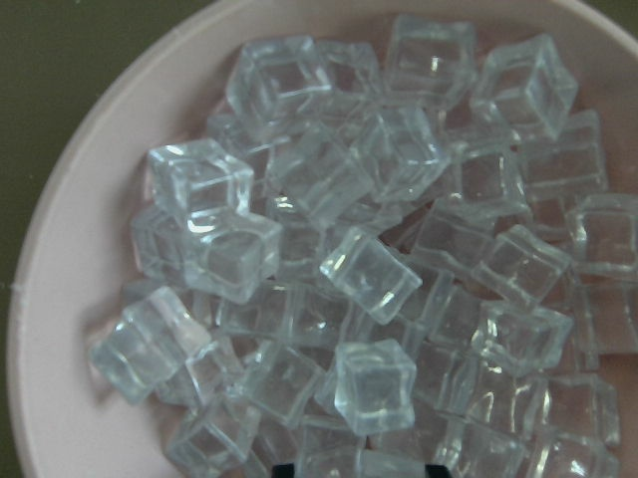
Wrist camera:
How far is the surface at column 432, row 453 away from the surface at column 124, row 269? A rough figure will do. Tell me briefly.
=> Around 12 centimeters.
If I'm looking through this camera, how far away is the surface at column 432, row 453? A rough figure will do. Tell me briefly.
=> About 16 centimeters from the camera.
the depth at the surface at column 421, row 155? A rough figure will do. Tell me briefly.
=> Close to 15 centimeters.
What's the 3D distance the surface at column 290, row 112 to the surface at column 421, row 155? A rough figure will do. Tell me briefly.
=> Just about 4 centimeters.
Could you estimate how far the surface at column 159, row 119 is from the camera? A rough figure will do. Tell me briefly.
=> Roughly 13 centimeters from the viewpoint.
How far from the camera would you say the surface at column 290, row 112 is? A rough figure will do. Tell me briefly.
=> Around 14 centimeters.
For this image, determine the depth of the surface at column 124, row 269. A rough figure will do. Tell me briefly.
=> Maybe 15 centimeters.
